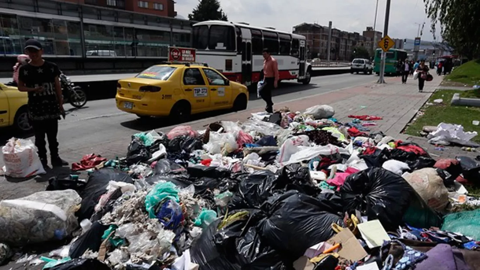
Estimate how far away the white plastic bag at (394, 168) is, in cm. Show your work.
Endpoints: (385, 161), (409, 170)
Actual span ≈ 35.5 cm
Apparent span = √((409 - 385)² + (170 - 161)²) = 26 px
Focal length ≈ 350 px
Distance from the camera = focal length · actual span / apparent span = 350 · 35.5 / 26 = 477.9 cm
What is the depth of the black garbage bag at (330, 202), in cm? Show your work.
Endpoints: (316, 196), (344, 215)
Actual span ≈ 34.4 cm
Apparent span = √((344 - 316)² + (215 - 196)²) = 34 px
Distance from the camera = focal length · actual span / apparent span = 350 · 34.4 / 34 = 354.1 cm
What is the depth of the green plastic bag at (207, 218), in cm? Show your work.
Endpoints: (212, 209), (199, 226)
Actual span ≈ 21.8 cm
Apparent span = √((212 - 199)² + (226 - 209)²) = 21 px
Distance from the camera = focal length · actual span / apparent span = 350 · 21.8 / 21 = 363.3 cm
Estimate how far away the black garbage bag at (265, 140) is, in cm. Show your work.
Endpoints: (255, 142), (277, 142)
Actual span ≈ 38.6 cm
Apparent span = 277 - 255 = 22 px
Distance from the camera = focal length · actual span / apparent span = 350 · 38.6 / 22 = 614.1 cm
